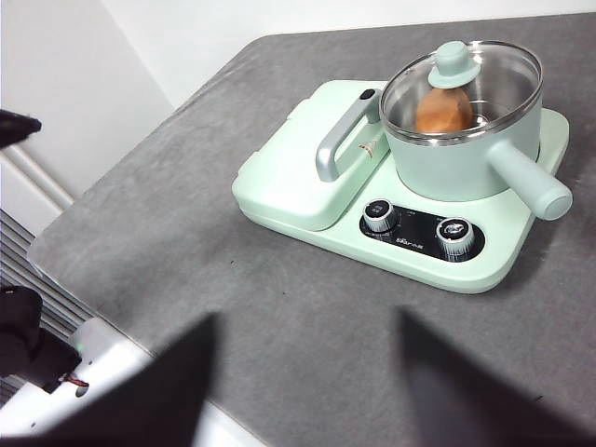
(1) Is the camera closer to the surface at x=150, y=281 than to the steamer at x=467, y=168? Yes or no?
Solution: no
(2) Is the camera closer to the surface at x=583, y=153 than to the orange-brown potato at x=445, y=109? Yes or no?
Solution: no
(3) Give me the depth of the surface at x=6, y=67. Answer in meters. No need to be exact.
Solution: Looks like 1.21 meters.
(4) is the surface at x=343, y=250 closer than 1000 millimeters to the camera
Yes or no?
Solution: yes
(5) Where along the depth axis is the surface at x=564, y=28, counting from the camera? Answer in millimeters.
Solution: It's about 666 millimeters away.
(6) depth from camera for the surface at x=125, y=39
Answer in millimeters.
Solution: Roughly 1436 millimeters.
